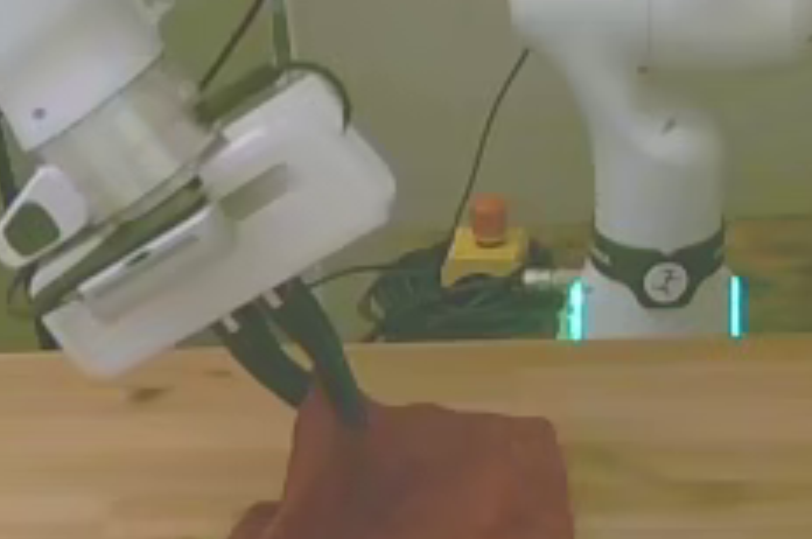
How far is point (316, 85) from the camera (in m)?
0.67
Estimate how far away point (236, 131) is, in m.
0.68
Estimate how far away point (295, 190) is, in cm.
68.5
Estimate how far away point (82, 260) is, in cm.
71.0
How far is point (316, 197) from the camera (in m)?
0.69
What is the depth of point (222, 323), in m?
0.74
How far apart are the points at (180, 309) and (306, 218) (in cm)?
8.9
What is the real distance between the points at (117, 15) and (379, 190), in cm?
14.8
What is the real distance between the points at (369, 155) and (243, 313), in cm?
11.1
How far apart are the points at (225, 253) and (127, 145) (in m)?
0.08
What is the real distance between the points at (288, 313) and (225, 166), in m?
0.09
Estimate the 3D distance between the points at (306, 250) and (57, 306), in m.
0.14
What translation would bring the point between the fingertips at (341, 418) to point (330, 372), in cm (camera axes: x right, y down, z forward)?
-0.3, -2.4, -2.8
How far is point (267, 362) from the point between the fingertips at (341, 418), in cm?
5.6
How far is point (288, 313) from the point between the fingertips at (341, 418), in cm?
7.7
